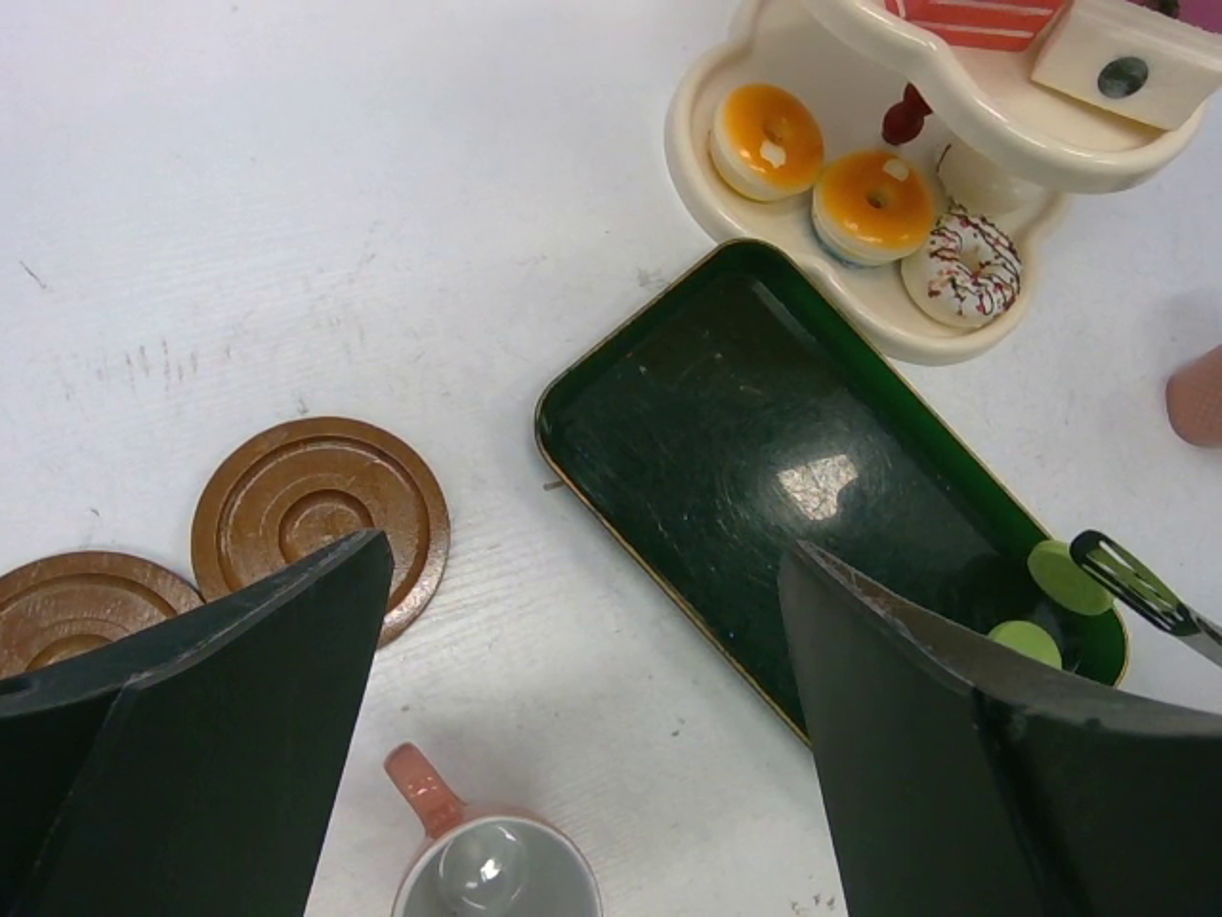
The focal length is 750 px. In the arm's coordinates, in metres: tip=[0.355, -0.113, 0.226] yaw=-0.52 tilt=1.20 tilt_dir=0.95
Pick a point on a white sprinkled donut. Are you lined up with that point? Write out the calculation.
White sprinkled donut: at (965, 276)
Going straight down, the gripper lands at: (490, 636)
Gap right in the picture ≈ 0.251 m
Gap up in the picture ≈ 0.201 m
Picture right, in the arm's axes = (cos(yaw), sin(yaw)) = (cos(-0.52), sin(-0.52)) = (0.868, -0.497)
Picture up, in the arm's axes = (-sin(yaw), cos(yaw)) = (0.497, 0.868)
Move = gap right × picture right + gap up × picture up = 0.251 × (0.868, -0.497) + 0.201 × (0.497, 0.868) = (0.318, 0.050) m
Goal = tip + move = (0.355, -0.113) + (0.318, 0.050) = (0.673, -0.063) m
Distance to move = √(0.318² + 0.050²) = 0.322 m
Lined up (within 0.02 m)? 0.322 ≥ 0.02, so no
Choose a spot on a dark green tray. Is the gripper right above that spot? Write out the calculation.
Dark green tray: at (732, 428)
Going straight down, the gripper lands at: (490, 636)
Gap right in the picture ≈ 0.121 m
Gap up in the picture ≈ 0.111 m
Picture right, in the arm's axes = (cos(yaw), sin(yaw)) = (cos(-0.52), sin(-0.52)) = (0.868, -0.497)
Picture up, in the arm's axes = (-sin(yaw), cos(yaw)) = (0.497, 0.868)
Move = gap right × picture right + gap up × picture up = 0.121 × (0.868, -0.497) + 0.111 × (0.497, 0.868) = (0.160, 0.036) m
Goal = tip + move = (0.355, -0.113) + (0.160, 0.036) = (0.515, -0.077) m
Distance to move = √(0.160² + 0.036²) = 0.164 m
Lined up (within 0.02 m)? 0.164 ≥ 0.02, so no
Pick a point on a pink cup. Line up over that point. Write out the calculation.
Pink cup: at (489, 860)
Going straight down, the gripper lands at: (490, 636)
Gap right in the picture ≈ 0.002 m
Gap up in the picture ≈ -0.090 m
Picture right, in the arm's axes = (cos(yaw), sin(yaw)) = (cos(-0.52), sin(-0.52)) = (0.868, -0.497)
Picture up, in the arm's axes = (-sin(yaw), cos(yaw)) = (0.497, 0.868)
Move = gap right × picture right + gap up × picture up = 0.002 × (0.868, -0.497) + (-0.090) × (0.497, 0.868) = (-0.043, -0.079) m
Goal = tip + move = (0.355, -0.113) + (-0.043, -0.079) = (0.312, -0.192) m
Distance to move = √((-0.043)² + (-0.079)²) = 0.090 m
Lined up to begin with (within 0.02 m)? 0.090 ≥ 0.02, so no
